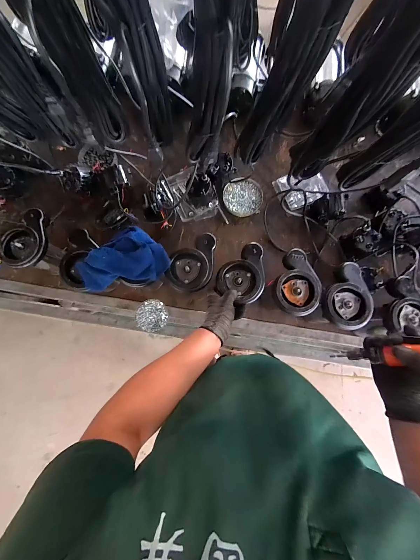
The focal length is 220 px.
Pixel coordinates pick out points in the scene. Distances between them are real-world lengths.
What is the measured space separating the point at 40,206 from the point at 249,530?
1.065m

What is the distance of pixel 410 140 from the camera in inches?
13.28

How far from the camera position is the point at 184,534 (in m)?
0.172

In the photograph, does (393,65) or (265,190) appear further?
(265,190)

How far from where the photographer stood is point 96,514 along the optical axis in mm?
190

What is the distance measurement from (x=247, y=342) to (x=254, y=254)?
293mm

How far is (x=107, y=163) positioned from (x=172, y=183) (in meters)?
0.256

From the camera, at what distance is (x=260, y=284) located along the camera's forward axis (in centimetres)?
57.5

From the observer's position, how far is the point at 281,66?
284 mm

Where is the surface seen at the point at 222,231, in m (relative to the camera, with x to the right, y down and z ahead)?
(0.044, -0.173, 0.802)

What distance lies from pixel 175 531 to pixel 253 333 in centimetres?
57.8

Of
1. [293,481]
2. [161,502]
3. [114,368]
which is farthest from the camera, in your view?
[114,368]

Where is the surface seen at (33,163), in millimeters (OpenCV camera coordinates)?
(-635, -422, 783)

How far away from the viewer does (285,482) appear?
219 mm

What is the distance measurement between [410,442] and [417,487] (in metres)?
0.065

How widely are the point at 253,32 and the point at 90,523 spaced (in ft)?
2.797

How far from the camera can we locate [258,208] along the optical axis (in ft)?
2.651

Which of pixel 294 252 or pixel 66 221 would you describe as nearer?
pixel 294 252

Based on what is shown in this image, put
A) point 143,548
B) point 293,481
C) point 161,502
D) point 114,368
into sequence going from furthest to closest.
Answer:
point 114,368 → point 293,481 → point 161,502 → point 143,548

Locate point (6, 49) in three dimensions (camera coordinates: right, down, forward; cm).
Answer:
(-27.8, -31.5, 29.6)

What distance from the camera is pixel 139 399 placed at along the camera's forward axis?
363 mm

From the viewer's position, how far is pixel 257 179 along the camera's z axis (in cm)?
83.5

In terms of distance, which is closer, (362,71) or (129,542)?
(129,542)
